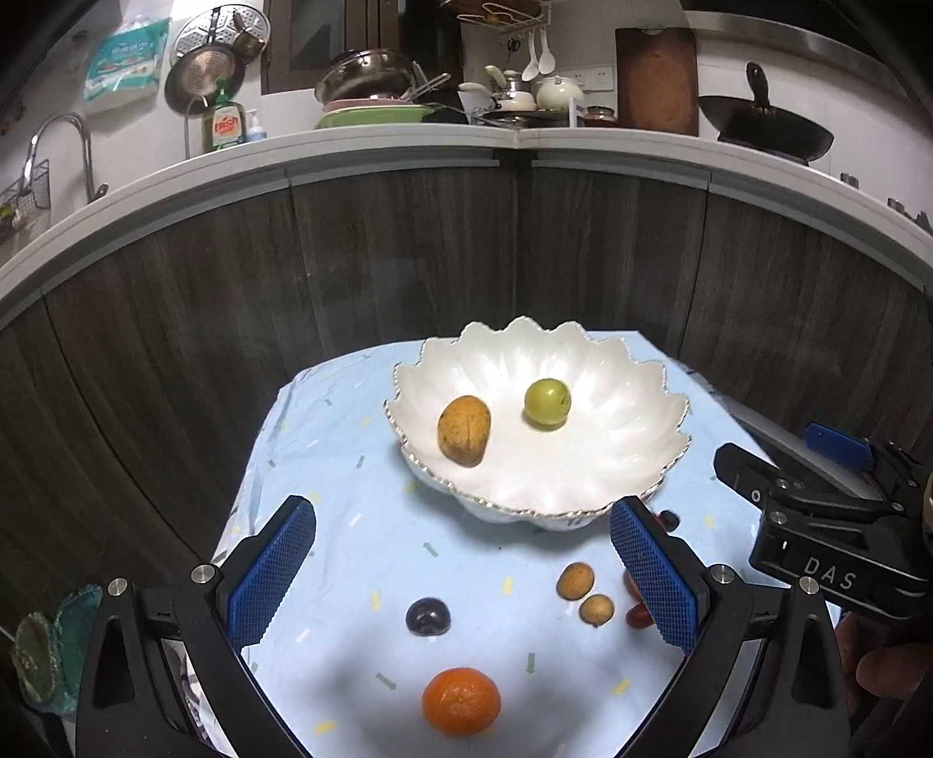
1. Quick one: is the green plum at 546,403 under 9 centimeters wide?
yes
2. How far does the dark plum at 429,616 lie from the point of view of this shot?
around 19.8 centimeters
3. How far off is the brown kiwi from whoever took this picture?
around 32.2 centimeters
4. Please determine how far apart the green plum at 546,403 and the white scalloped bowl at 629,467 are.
around 10.3 centimeters
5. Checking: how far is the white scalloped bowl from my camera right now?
around 30.4 centimeters
